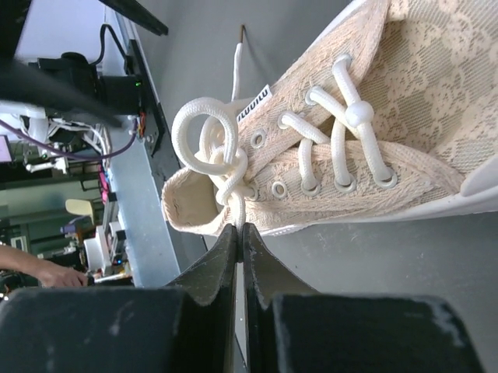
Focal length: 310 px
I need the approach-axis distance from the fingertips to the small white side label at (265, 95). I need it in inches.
2

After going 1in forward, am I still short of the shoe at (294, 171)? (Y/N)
N.

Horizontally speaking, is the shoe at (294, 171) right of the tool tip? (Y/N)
Y.

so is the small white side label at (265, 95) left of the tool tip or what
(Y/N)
N.

